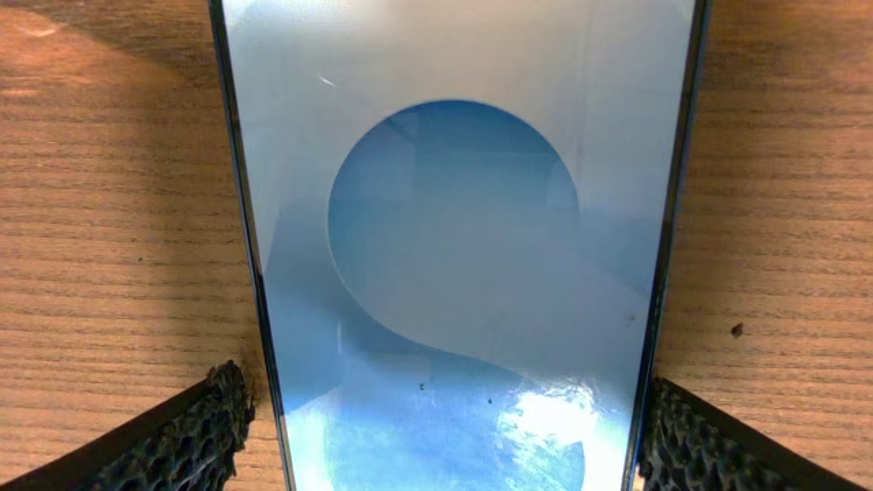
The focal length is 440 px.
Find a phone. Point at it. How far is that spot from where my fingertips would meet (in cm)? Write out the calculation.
Where the fingertips would meet: pixel (435, 402), depth ~ 9.5 cm
Phone: pixel (459, 130), depth ~ 7.3 cm
Forward = object depth - fingertip depth = 7.3 - 9.5 = -2.2 cm
Right of the fingertips ~ 0.4 cm
Down from the fingertips ~ -5.3 cm
Straight-line distance = sqrt(forward**2 + right**2 + down**2) = sqrt((-2.2)**2 + 0.4**2 + (-5.3)**2) = 5.8 cm
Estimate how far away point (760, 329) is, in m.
0.092
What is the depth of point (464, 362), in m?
0.088
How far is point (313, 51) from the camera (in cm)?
7.1
